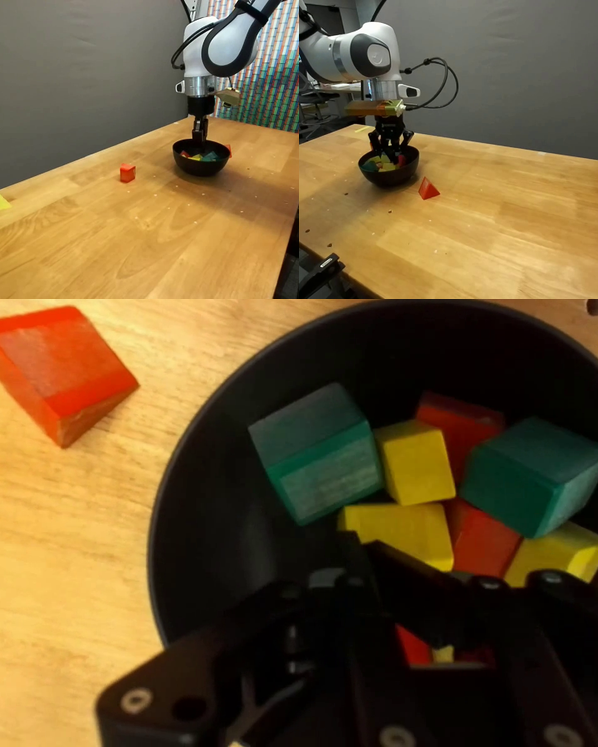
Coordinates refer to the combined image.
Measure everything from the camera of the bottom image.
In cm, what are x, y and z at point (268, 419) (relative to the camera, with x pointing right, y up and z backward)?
(-1.1, 3.8, -16.8)

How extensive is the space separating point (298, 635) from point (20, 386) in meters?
0.139

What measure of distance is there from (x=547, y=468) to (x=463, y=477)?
0.097ft

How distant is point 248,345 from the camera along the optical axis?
0.635ft

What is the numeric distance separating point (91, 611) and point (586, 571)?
213 mm

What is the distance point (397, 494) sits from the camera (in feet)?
0.556

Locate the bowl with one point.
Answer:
[210,548]

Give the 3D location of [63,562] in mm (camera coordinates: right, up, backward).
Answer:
(-112, -19, -213)

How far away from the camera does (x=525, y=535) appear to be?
16.4 cm

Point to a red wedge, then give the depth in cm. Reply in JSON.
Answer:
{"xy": [54, 364], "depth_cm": 16.4}

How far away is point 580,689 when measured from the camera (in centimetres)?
10.6

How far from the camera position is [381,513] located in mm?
175

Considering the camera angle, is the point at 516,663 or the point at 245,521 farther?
the point at 245,521

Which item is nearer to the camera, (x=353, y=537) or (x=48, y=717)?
(x=353, y=537)

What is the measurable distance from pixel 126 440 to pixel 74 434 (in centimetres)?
2.1

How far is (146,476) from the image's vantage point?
20.5cm

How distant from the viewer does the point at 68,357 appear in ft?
0.557

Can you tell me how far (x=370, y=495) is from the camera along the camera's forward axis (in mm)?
183

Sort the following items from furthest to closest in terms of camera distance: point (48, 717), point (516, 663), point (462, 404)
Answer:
point (48, 717)
point (462, 404)
point (516, 663)
